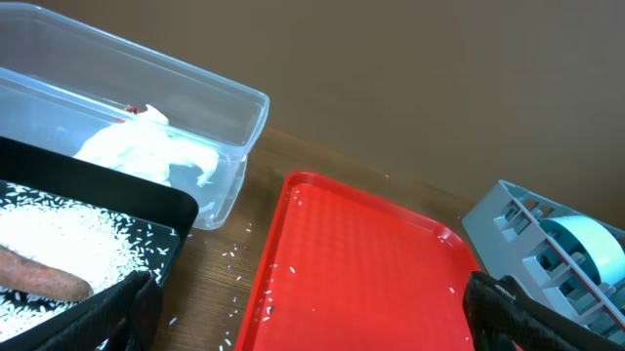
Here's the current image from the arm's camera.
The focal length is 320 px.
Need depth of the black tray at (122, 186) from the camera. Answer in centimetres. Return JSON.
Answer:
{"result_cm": 28.9}
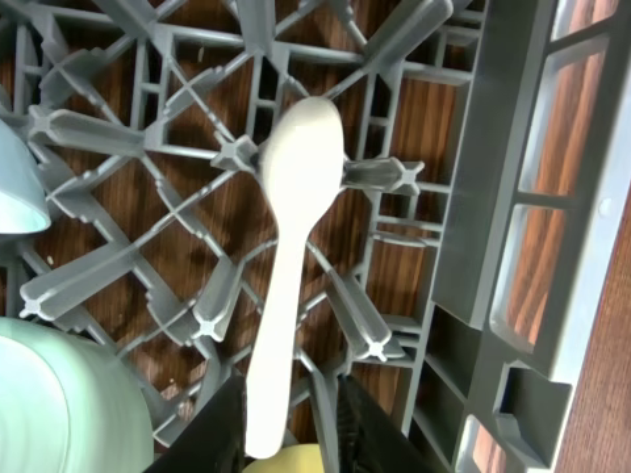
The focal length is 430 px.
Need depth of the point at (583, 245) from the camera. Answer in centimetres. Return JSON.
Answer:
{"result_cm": 12.4}
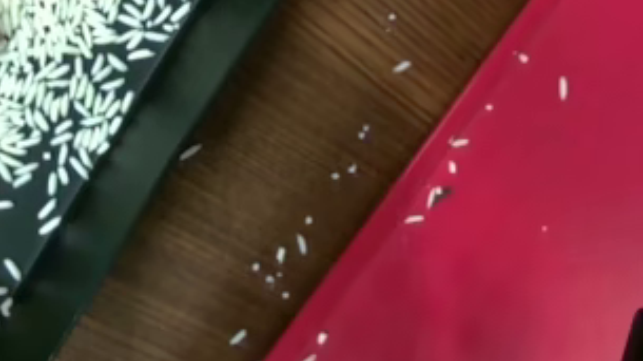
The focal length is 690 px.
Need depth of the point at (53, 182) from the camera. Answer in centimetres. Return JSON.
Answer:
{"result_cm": 18.4}
